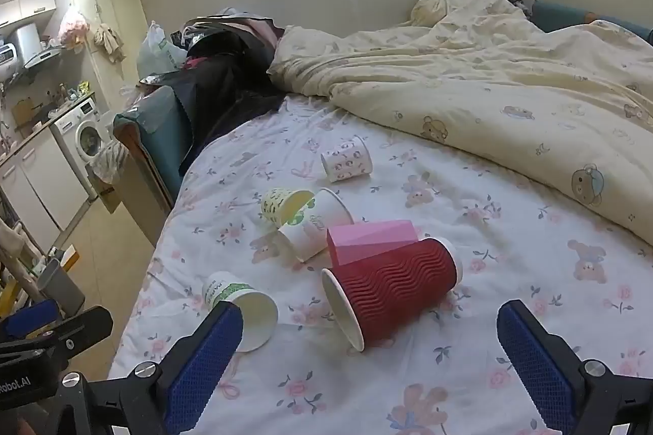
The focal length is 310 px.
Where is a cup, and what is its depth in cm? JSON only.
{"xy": [375, 295], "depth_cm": 26.5}
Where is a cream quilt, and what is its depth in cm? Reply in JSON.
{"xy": [582, 107], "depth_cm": 45.8}
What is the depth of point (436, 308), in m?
0.319
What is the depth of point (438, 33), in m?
1.034
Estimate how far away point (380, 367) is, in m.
0.277
